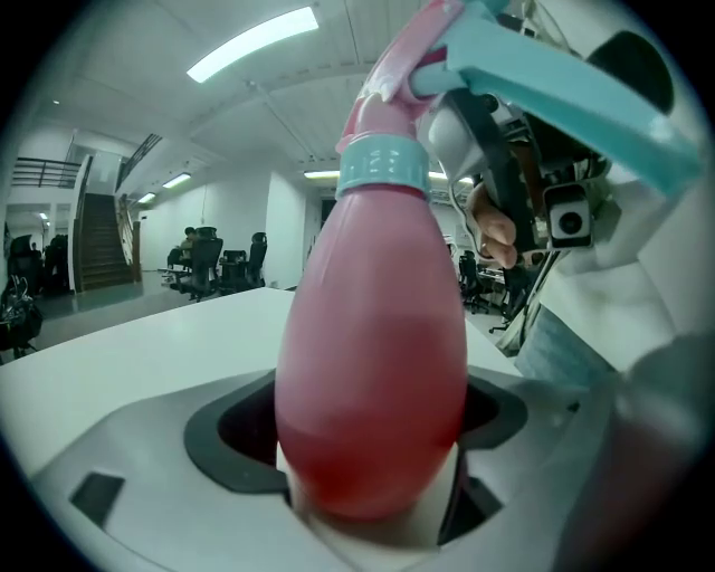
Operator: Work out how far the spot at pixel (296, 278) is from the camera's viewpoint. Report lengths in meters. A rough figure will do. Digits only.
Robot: 3.8
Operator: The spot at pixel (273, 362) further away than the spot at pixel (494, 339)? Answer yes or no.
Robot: no
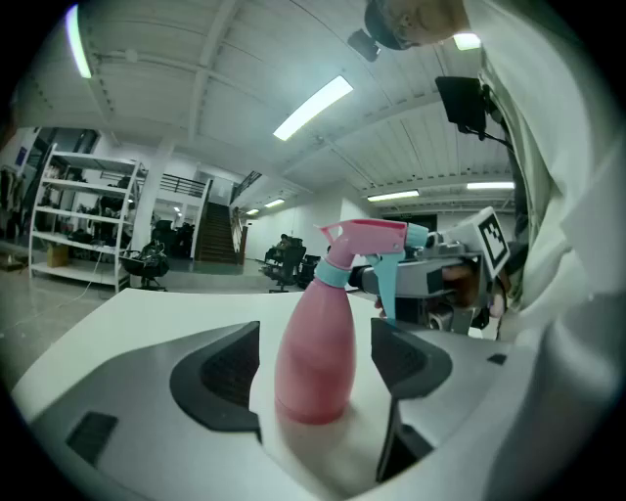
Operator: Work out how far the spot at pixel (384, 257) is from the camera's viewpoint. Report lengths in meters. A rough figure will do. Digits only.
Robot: 0.1
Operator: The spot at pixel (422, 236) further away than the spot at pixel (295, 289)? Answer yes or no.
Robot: no
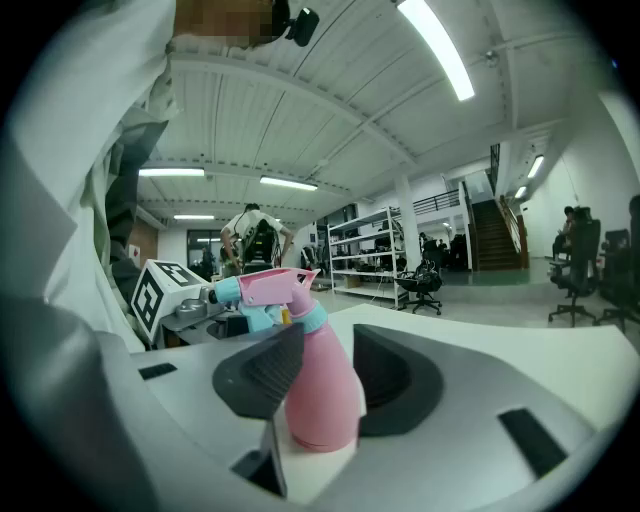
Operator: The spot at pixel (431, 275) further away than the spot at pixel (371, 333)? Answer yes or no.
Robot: yes
